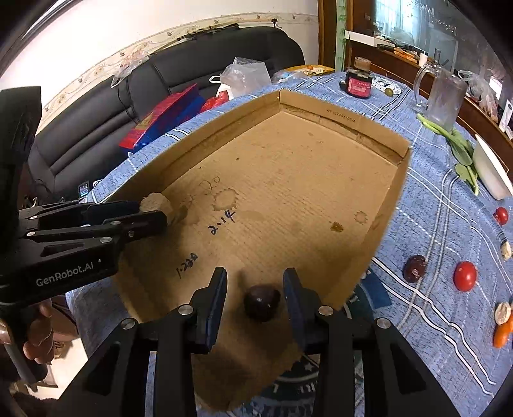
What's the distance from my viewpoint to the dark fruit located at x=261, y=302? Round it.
12 centimetres
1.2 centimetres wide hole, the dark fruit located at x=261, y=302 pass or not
no
